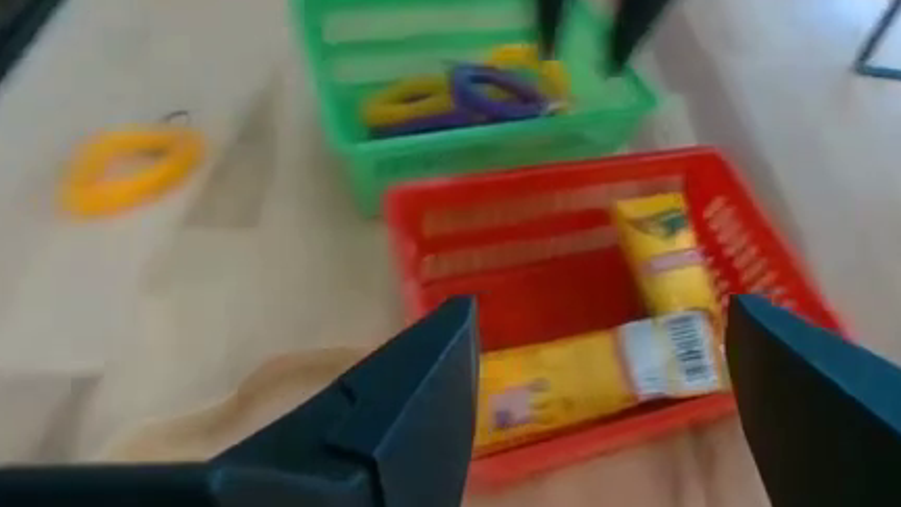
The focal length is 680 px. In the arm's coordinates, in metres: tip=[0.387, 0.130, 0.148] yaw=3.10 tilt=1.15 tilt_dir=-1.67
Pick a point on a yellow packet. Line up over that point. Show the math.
Yellow packet: at (651, 215)
Going straight down, the gripper lands: below the picture
Offset right in the picture ≈ 0.047 m
Offset up in the picture ≈ 0.134 m
Picture right, in the arm's axes = (cos(yaw), sin(yaw)) = (cos(3.10), sin(3.10)) = (-0.999, 0.042)
Picture up, in the arm's axes = (-sin(yaw), cos(yaw)) = (-0.042, -0.999)
Move = offset right × picture right + offset up × picture up = 0.047 × (-0.999, 0.042) + 0.134 × (-0.042, -0.999) = (-0.053, -0.132) m
Goal = tip + move = (0.387, 0.130) + (-0.053, -0.132) = (0.334, -0.002) m
Distance to move = √((-0.053)² + (-0.132)²) = 0.142 m
Lined up before the move (within 0.02 m)? 0.142 ≥ 0.02, so no
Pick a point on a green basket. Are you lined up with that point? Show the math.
Green basket: at (382, 36)
Going straight down, the gripper lands: below the picture
Offset right in the picture ≈ -0.085 m
Offset up in the picture ≈ 0.246 m
Picture right, in the arm's axes = (cos(yaw), sin(yaw)) = (cos(3.10), sin(3.10)) = (-0.999, 0.042)
Picture up, in the arm's axes = (-sin(yaw), cos(yaw)) = (-0.042, -0.999)
Move = offset right × picture right + offset up × picture up = -0.085 × (-0.999, 0.042) + 0.246 × (-0.042, -0.999) = (0.075, -0.249) m
Goal = tip + move = (0.387, 0.130) + (0.075, -0.249) = (0.462, -0.119) m
Distance to move = √(0.075² + (-0.249)²) = 0.260 m
Lined up (within 0.02 m)? 0.260 ≥ 0.02, so no
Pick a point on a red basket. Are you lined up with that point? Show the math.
Red basket: at (503, 234)
Going straight down, the gripper lands: below the picture
Offset right in the picture ≈ -0.014 m
Offset up in the picture ≈ 0.128 m
Picture right, in the arm's axes = (cos(yaw), sin(yaw)) = (cos(3.10), sin(3.10)) = (-0.999, 0.042)
Picture up, in the arm's axes = (-sin(yaw), cos(yaw)) = (-0.042, -0.999)
Move = offset right × picture right + offset up × picture up = -0.014 × (-0.999, 0.042) + 0.128 × (-0.042, -0.999) = (0.009, -0.128) m
Goal = tip + move = (0.387, 0.130) + (0.009, -0.128) = (0.396, 0.002) m
Distance to move = √(0.009² + (-0.128)²) = 0.128 m
Lined up (within 0.02 m)? 0.128 ≥ 0.02, so no
